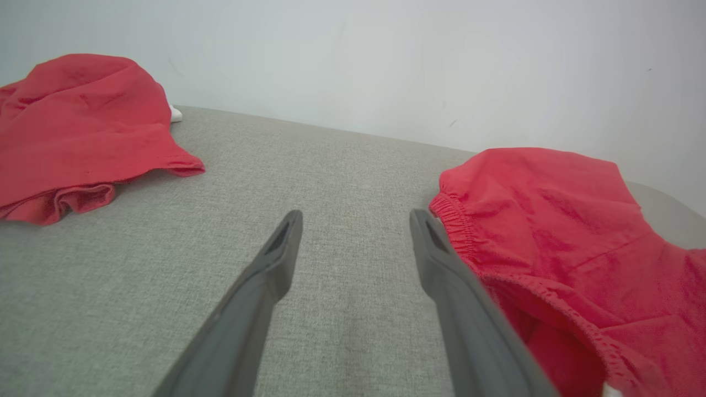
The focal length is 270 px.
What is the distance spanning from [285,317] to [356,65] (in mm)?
519

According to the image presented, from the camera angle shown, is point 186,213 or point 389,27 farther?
point 389,27

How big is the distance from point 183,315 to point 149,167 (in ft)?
0.459

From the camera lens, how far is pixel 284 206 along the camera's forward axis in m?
0.242

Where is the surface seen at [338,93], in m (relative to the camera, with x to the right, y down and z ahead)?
(-0.032, -0.249, 0.568)

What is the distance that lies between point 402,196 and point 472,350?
0.229m

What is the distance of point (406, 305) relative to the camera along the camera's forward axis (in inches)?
7.34

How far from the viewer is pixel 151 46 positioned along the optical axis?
0.506 meters

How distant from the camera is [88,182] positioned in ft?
0.649

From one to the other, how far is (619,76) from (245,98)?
31.99 inches

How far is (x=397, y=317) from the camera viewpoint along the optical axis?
0.588 feet

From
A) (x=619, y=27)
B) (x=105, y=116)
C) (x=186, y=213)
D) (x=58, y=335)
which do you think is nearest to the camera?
(x=58, y=335)

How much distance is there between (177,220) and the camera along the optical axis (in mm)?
213

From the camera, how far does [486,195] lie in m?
0.233

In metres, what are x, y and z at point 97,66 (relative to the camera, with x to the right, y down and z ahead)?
(-0.283, -0.159, 0.279)

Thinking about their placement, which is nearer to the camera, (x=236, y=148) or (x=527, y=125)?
(x=236, y=148)

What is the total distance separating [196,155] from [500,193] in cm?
31.5

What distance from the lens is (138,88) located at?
304mm

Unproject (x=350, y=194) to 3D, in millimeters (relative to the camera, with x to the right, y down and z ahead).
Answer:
(-3, -16, 271)

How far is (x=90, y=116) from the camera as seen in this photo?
0.247 metres

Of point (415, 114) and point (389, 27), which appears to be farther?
point (415, 114)

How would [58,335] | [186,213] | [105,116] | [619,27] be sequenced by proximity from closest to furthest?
[58,335] → [186,213] → [105,116] → [619,27]

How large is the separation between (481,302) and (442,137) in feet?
2.021
